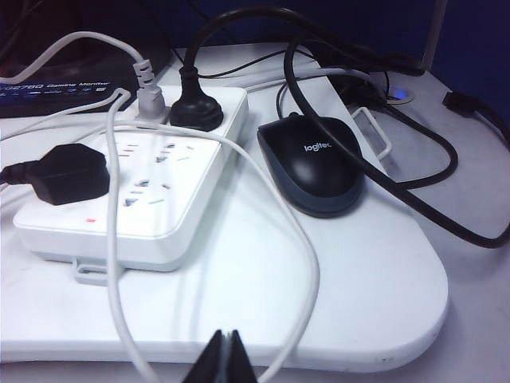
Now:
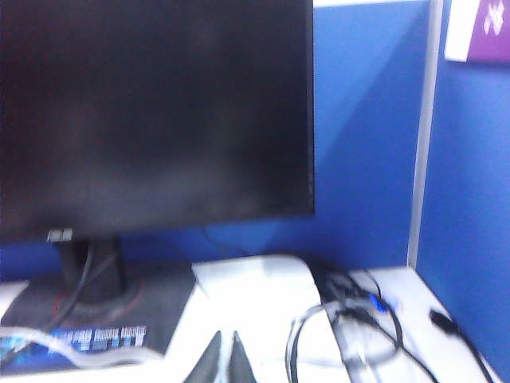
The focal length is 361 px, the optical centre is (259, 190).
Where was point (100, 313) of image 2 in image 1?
[52, 69]
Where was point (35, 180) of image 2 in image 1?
out of view
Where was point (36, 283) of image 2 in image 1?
out of view
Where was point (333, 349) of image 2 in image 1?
[334, 103]
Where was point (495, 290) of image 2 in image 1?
out of view
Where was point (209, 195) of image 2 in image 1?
out of view
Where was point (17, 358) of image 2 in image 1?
out of view
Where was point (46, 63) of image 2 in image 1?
out of view
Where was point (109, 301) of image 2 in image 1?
[66, 62]
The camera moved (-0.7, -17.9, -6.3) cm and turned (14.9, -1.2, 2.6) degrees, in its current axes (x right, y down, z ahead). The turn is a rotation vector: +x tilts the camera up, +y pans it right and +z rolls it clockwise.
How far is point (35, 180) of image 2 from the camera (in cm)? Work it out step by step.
Match in image 1: out of view, so can't triangulate
Depth ≈ 41.1 cm
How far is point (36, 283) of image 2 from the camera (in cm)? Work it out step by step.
Match in image 1: out of view, so can't triangulate
Depth ≈ 56.0 cm
